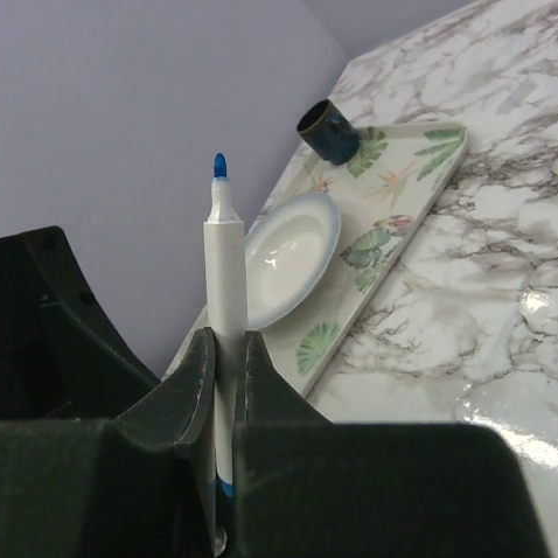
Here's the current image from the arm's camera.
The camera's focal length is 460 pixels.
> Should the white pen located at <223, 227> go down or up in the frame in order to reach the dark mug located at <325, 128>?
up
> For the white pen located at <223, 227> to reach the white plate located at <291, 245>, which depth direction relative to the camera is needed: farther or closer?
farther
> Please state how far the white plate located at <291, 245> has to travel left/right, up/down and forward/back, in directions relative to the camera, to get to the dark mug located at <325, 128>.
right by 0.047 m, up by 0.163 m and back by 0.002 m
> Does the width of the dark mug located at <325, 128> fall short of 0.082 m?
yes
